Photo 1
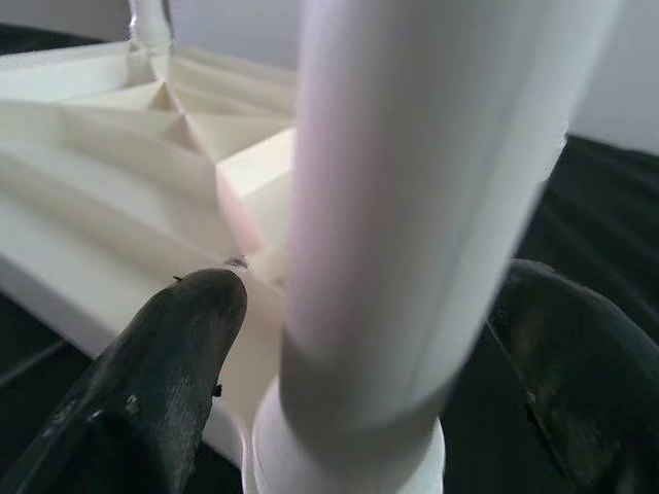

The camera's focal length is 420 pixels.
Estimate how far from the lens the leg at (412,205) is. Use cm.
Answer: 5.5
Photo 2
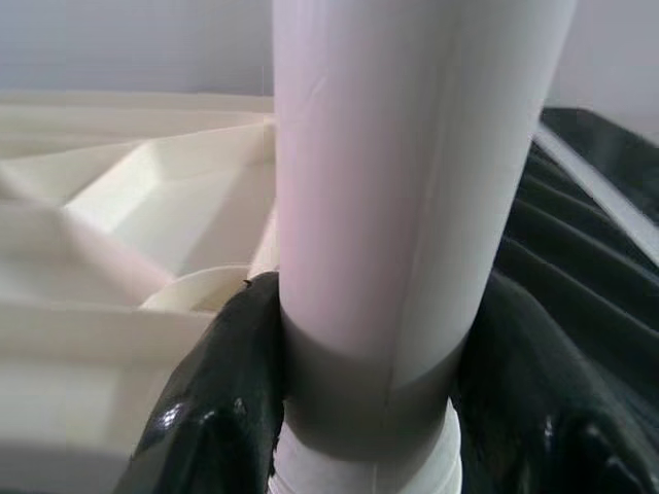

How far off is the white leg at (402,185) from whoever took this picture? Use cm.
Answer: 5.2
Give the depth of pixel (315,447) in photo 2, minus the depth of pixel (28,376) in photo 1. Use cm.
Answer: -9.8
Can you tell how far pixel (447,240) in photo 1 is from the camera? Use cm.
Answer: 5.9
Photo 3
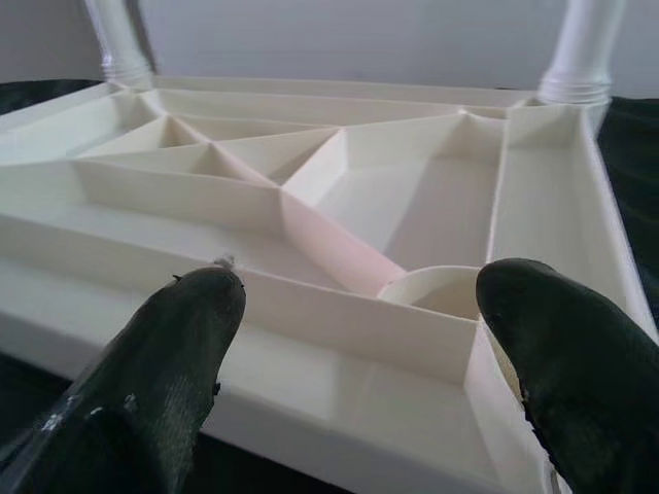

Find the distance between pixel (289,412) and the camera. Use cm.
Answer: 11.4
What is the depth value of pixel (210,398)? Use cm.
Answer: 7.9
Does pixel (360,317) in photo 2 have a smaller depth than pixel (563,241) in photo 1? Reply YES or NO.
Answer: YES
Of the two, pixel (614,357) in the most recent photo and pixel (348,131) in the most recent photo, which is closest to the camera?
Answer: pixel (614,357) in the most recent photo
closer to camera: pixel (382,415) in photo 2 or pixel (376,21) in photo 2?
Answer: pixel (376,21) in photo 2
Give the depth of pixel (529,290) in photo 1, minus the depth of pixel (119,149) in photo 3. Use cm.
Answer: -21.4
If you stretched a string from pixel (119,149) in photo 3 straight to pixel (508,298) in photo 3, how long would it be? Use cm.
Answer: 28.4
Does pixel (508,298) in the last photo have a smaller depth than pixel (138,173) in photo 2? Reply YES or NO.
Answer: YES
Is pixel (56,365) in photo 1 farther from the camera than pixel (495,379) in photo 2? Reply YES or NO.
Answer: YES
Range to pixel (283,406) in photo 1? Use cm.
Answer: 8.5
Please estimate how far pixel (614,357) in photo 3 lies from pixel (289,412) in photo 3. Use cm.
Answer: 7.9
